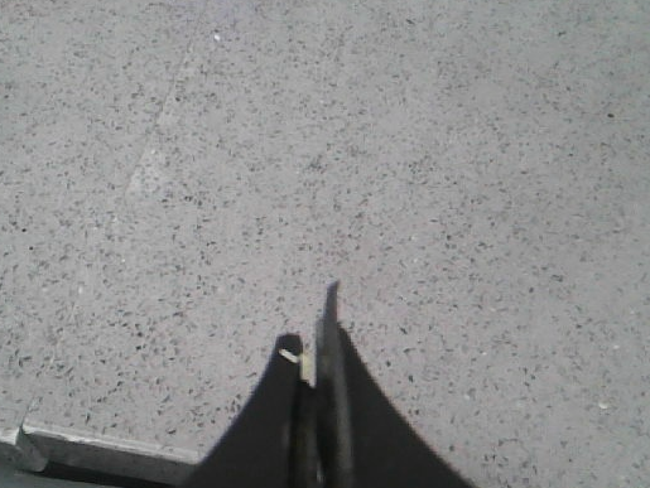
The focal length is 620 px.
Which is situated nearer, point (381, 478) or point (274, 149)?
point (381, 478)

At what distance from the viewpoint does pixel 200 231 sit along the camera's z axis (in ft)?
0.909

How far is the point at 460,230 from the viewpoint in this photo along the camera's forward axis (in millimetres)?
292

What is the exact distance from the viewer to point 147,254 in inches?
10.54

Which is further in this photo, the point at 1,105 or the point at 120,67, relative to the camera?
the point at 120,67

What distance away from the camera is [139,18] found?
356 millimetres

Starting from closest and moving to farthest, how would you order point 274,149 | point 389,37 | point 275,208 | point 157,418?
1. point 157,418
2. point 275,208
3. point 274,149
4. point 389,37

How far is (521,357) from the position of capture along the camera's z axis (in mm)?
259

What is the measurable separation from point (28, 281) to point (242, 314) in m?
0.089

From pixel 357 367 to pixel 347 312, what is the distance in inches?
6.46

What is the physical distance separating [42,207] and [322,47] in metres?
0.179

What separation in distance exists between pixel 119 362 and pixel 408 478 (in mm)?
191

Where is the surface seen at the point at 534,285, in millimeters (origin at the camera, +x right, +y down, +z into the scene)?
(92, 18, 279)

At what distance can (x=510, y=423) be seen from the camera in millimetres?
244

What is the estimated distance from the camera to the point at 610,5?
41.1 cm

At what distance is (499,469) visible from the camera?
23.3 cm

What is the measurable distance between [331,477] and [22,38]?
334 mm

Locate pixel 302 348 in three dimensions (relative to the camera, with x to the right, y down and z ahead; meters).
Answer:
(-0.004, 0.018, 0.108)

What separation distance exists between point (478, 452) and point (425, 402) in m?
0.025

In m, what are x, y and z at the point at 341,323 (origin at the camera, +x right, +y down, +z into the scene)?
(0.007, 0.032, 0.257)

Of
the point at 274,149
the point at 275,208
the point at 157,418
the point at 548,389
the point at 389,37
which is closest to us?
the point at 157,418

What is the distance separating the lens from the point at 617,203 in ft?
1.023

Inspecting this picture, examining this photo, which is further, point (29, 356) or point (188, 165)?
point (188, 165)
